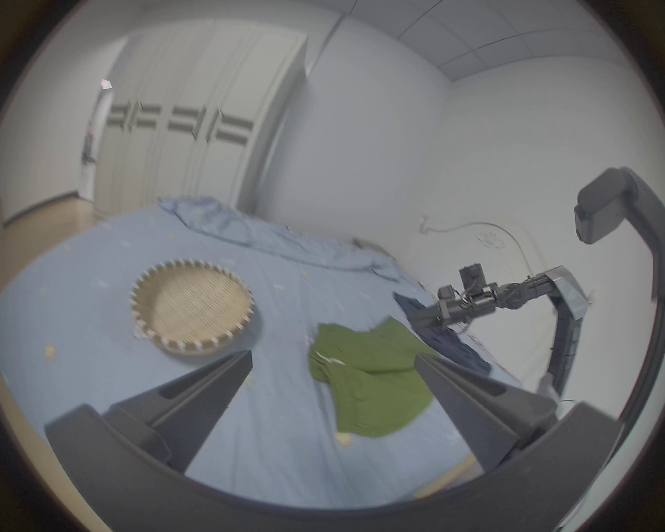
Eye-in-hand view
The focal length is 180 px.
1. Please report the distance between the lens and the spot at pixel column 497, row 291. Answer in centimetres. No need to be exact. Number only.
31
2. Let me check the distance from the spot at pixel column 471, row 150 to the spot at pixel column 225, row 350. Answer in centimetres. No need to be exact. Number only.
192
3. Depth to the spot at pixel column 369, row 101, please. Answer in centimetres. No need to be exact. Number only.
140
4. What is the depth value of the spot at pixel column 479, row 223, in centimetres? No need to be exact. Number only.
99
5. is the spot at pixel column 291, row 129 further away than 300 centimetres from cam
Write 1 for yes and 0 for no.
0
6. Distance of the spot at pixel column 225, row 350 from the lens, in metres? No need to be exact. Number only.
0.31
